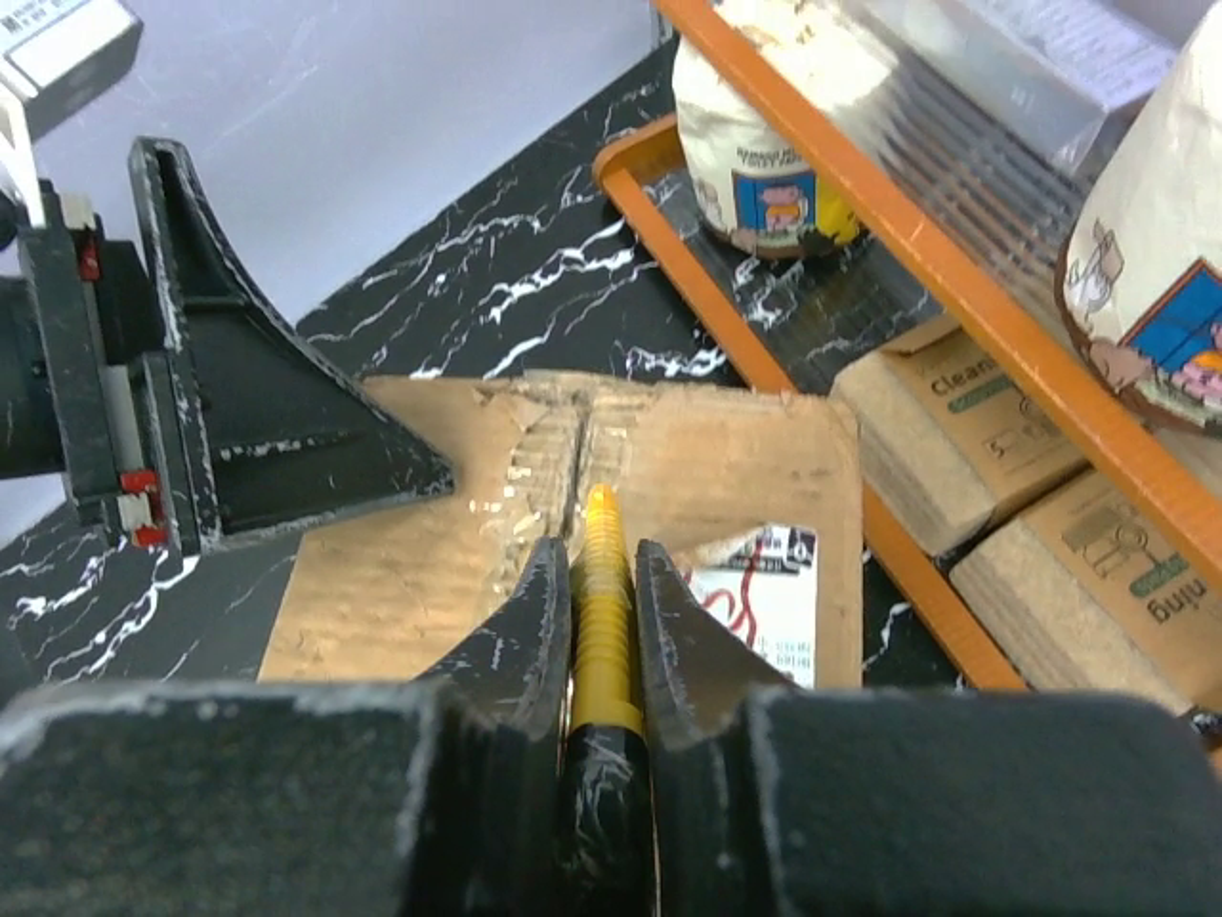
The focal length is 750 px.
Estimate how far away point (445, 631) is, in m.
0.235
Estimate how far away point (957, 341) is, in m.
0.381
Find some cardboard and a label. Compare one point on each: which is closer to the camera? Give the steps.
Cardboard: at (961, 449), depth ≈ 35.6 cm
Label: at (757, 583), depth ≈ 22.8 cm
Comparison: 22.8 < 35.6
Closer: label
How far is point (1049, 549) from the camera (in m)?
0.333
